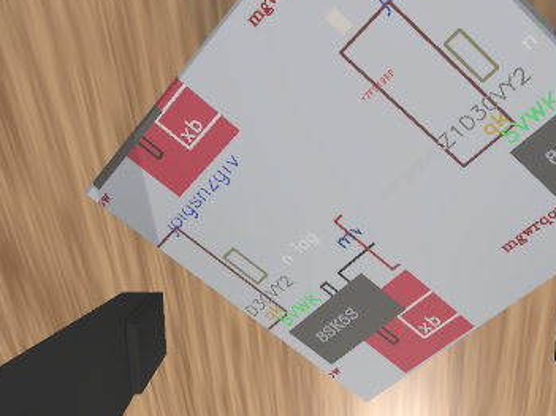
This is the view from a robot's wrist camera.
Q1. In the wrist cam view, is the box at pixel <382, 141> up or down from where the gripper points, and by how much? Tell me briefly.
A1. Shift 4.8 centimeters up to line up.

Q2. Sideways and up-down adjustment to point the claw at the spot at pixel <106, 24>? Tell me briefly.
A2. Shift it 9.0 centimeters to the left and 7.4 centimeters up.

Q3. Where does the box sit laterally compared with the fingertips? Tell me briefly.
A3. Looks like 0.5 centimeters to the right.

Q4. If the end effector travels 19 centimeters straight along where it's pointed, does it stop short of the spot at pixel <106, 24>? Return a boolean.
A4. False

